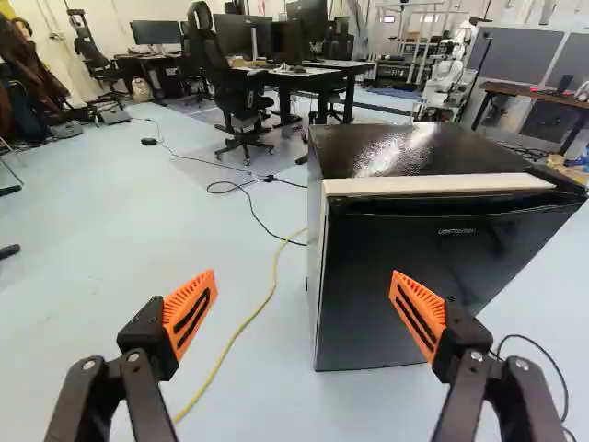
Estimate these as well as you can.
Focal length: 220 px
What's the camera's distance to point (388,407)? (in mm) 780mm, roughly.
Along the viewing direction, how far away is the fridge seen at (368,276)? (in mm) It's roughly 473mm from the lens.
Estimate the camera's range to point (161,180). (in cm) Somewhere near 201.4cm.
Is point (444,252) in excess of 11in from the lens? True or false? true
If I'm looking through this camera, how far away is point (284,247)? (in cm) Point (284,247) sits about 137.2cm away.
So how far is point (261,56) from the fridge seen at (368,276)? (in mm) Straight line: 2833mm.
